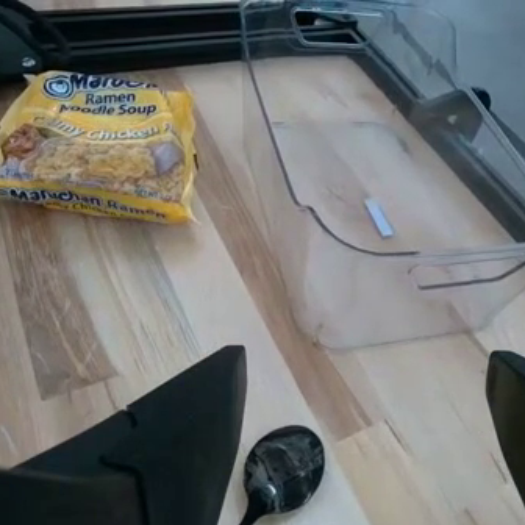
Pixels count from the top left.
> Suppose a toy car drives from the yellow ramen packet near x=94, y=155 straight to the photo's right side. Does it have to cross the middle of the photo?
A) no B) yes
B)
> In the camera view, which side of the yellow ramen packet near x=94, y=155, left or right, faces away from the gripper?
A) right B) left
B)
